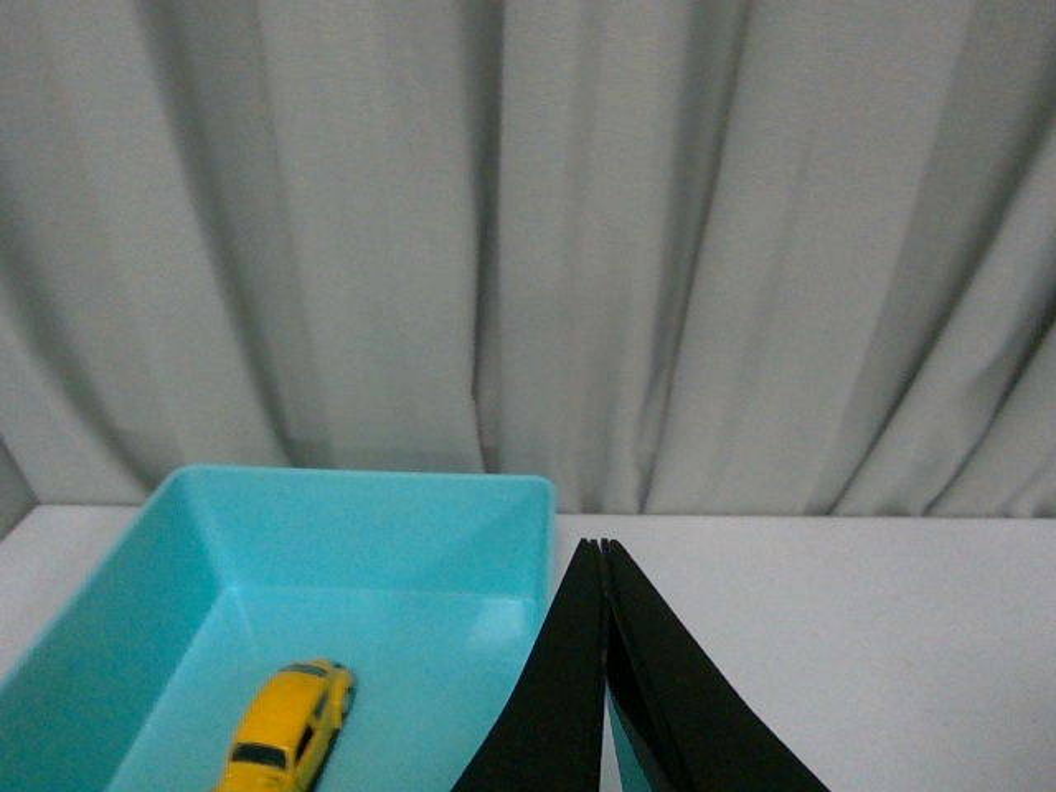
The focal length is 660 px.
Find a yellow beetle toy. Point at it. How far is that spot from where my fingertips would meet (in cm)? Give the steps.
Where the fingertips would meet: at (585, 544), depth ~ 10.2 cm
Yellow beetle toy: at (292, 728), depth ~ 33.5 cm
Forward = object depth - fingertip depth = 33.5 - 10.2 = 23.3 cm
Right of the fingertips ~ -12.9 cm
Down from the fingertips ~ 14.4 cm
Distance = sqrt(forward**2 + right**2 + down**2) = sqrt(23.3**2 + (-12.9)**2 + 14.4**2) = 30.3 cm
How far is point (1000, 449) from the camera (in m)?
0.473
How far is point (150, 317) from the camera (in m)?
0.410
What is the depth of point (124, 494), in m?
0.520
